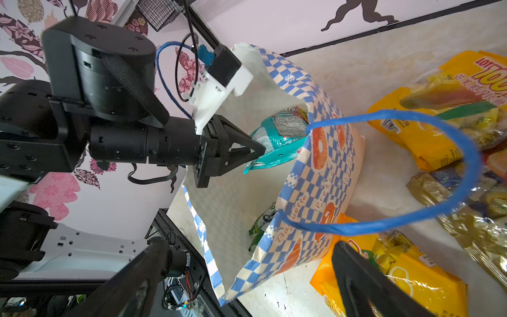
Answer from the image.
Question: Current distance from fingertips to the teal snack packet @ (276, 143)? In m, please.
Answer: around 0.178 m

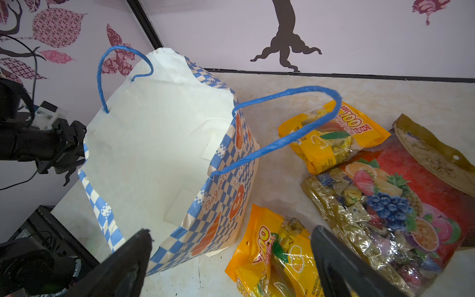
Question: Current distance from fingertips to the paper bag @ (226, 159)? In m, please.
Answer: around 0.086 m

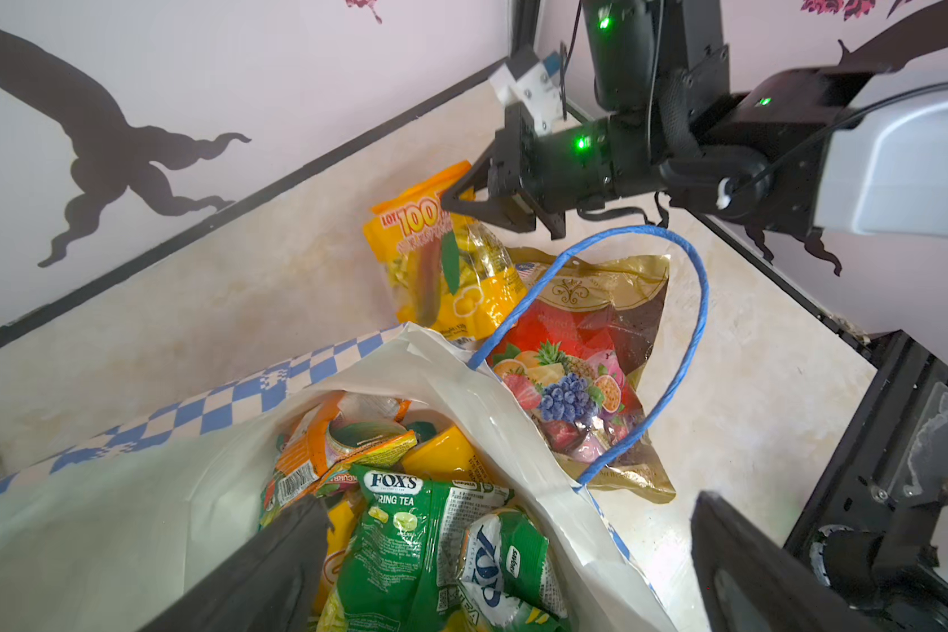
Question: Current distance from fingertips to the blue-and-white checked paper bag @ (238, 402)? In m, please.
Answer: around 0.150 m

